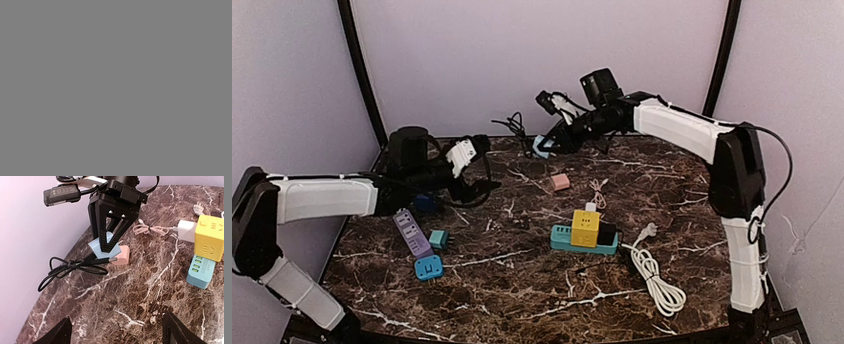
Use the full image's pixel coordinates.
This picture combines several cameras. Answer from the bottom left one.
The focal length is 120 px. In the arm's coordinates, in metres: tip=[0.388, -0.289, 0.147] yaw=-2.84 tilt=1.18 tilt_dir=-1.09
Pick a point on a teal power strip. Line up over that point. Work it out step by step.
Teal power strip: at (200, 271)
Going straight down, the gripper lands at: (141, 335)
Error right in the picture: about 0.134 m
Error up in the picture: about 0.080 m
Picture right, in the arm's axes = (cos(yaw), sin(yaw)) = (cos(-2.84), sin(-2.84)) = (-0.955, -0.297)
Picture up, in the arm's axes = (-sin(yaw), cos(yaw)) = (0.297, -0.955)
Move = error right * picture right + error up * picture up = 0.134 * (-0.955, -0.297) + 0.080 * (0.297, -0.955) = (-0.104, -0.116) m
New position = tip + move = (0.388, -0.289) + (-0.104, -0.116) = (0.284, -0.405) m
Distance to move = sqrt((-0.104)^2 + (-0.116)^2) = 0.156 m
Lined up before moving (within 0.02 m)? 0.156 >= 0.02, so no
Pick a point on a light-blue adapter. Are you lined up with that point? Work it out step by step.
Light-blue adapter: at (95, 245)
Going straight down, the gripper lands at: (141, 335)
Error right in the picture: about -0.032 m
Error up in the picture: about 0.126 m
Picture right, in the arm's axes = (cos(yaw), sin(yaw)) = (cos(-2.84), sin(-2.84)) = (-0.955, -0.297)
Picture up, in the arm's axes = (-sin(yaw), cos(yaw)) = (0.297, -0.955)
Move = error right * picture right + error up * picture up = -0.032 * (-0.955, -0.297) + 0.126 * (0.297, -0.955) = (0.068, -0.111) m
New position = tip + move = (0.388, -0.289) + (0.068, -0.111) = (0.456, -0.400) m
Distance to move = sqrt(0.068^2 + (-0.111)^2) = 0.130 m
Lined up (within 0.02 m)? 0.130 >= 0.02, so no
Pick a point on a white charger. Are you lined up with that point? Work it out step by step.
White charger: at (187, 230)
Going straight down, the gripper lands at: (141, 335)
Error right in the picture: about 0.138 m
Error up in the picture: about 0.154 m
Picture right, in the arm's axes = (cos(yaw), sin(yaw)) = (cos(-2.84), sin(-2.84)) = (-0.955, -0.297)
Picture up, in the arm's axes = (-sin(yaw), cos(yaw)) = (0.297, -0.955)
Move = error right * picture right + error up * picture up = 0.138 * (-0.955, -0.297) + 0.154 * (0.297, -0.955) = (-0.086, -0.188) m
New position = tip + move = (0.388, -0.289) + (-0.086, -0.188) = (0.302, -0.477) m
Distance to move = sqrt((-0.086)^2 + (-0.188)^2) = 0.207 m
Lined up (within 0.02 m)? 0.207 >= 0.02, so no
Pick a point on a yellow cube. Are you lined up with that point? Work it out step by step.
Yellow cube: at (209, 242)
Going straight down, the gripper lands at: (141, 335)
Error right in the picture: about 0.157 m
Error up in the picture: about 0.101 m
Picture right, in the arm's axes = (cos(yaw), sin(yaw)) = (cos(-2.84), sin(-2.84)) = (-0.955, -0.297)
Picture up, in the arm's axes = (-sin(yaw), cos(yaw)) = (0.297, -0.955)
Move = error right * picture right + error up * picture up = 0.157 * (-0.955, -0.297) + 0.101 * (0.297, -0.955) = (-0.120, -0.143) m
New position = tip + move = (0.388, -0.289) + (-0.120, -0.143) = (0.268, -0.432) m
Distance to move = sqrt((-0.120)^2 + (-0.143)^2) = 0.187 m
Lined up (within 0.02 m)? 0.187 >= 0.02, so no
